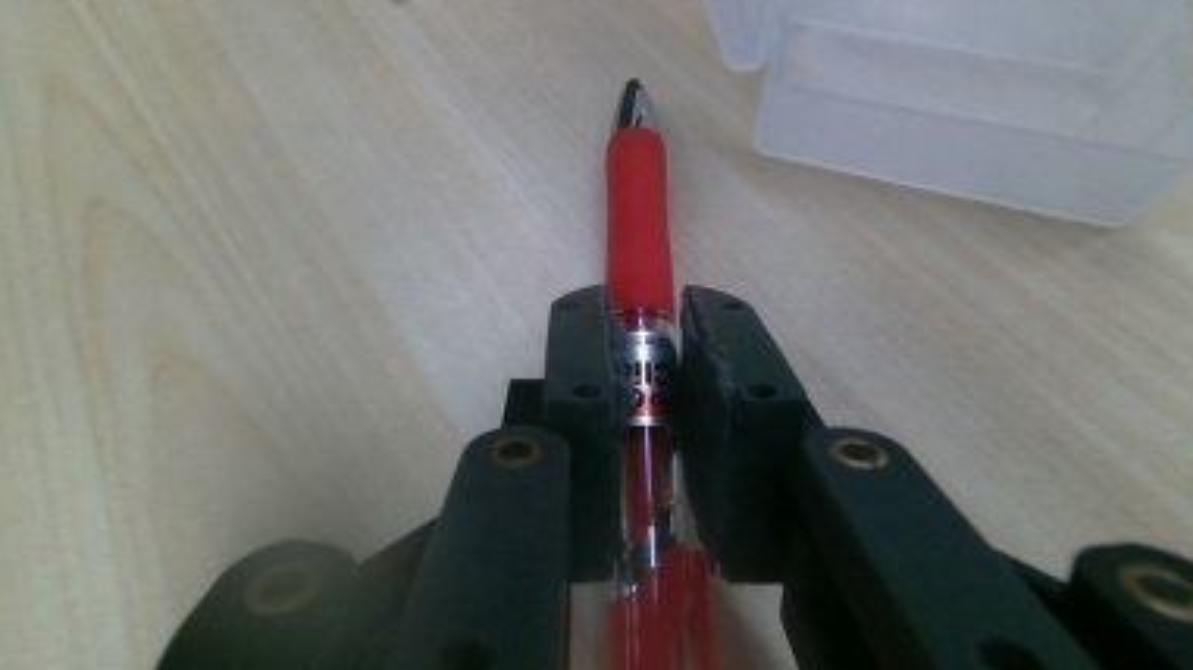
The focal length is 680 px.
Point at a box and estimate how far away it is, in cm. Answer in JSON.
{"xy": [984, 67], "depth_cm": 14.7}
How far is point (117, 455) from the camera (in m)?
0.114
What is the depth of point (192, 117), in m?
0.151
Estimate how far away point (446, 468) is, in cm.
11.1
